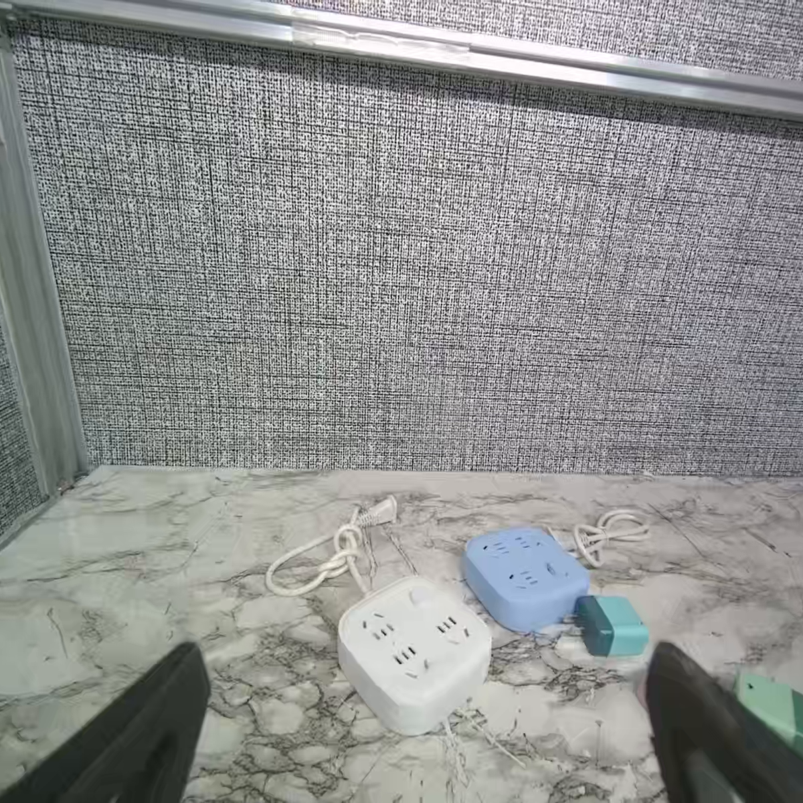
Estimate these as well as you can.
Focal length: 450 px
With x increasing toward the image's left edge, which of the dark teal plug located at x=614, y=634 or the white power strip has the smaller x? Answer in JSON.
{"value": "the dark teal plug"}

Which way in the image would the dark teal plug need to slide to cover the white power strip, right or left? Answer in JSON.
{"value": "left"}

